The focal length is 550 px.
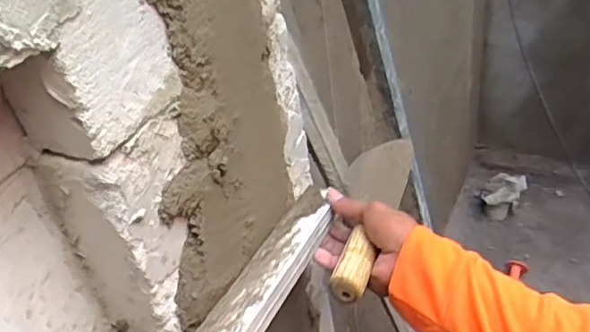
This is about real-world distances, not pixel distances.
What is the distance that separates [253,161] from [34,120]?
0.703 feet

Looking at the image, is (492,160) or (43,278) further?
(492,160)

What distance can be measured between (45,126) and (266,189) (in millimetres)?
245

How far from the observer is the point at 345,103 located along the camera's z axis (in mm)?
965

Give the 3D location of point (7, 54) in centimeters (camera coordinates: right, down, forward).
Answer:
(-15.0, -5.9, 29.8)

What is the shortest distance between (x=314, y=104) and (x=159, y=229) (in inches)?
12.10

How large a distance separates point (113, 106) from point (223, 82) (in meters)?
0.115

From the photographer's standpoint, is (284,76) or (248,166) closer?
(248,166)

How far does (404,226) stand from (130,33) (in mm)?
301

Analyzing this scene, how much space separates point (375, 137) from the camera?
1.075 metres

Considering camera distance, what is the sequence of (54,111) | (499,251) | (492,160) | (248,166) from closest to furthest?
(54,111) → (248,166) → (499,251) → (492,160)

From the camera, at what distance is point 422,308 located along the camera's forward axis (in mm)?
494

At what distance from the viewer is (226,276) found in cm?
52.0

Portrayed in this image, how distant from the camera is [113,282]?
45.6cm

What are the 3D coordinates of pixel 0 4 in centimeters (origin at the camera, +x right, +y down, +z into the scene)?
(-14.9, -8.3, 28.9)

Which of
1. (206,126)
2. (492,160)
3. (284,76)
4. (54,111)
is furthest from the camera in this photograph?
(492,160)

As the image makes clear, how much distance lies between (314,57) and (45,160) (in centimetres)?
54.3

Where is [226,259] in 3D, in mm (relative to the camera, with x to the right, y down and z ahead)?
(-63, 86, 520)

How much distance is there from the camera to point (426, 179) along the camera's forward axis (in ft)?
5.980

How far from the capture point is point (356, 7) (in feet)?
2.279

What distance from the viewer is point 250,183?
0.532 meters

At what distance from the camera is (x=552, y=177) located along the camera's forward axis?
220.2 cm

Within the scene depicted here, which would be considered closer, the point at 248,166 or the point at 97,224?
the point at 97,224
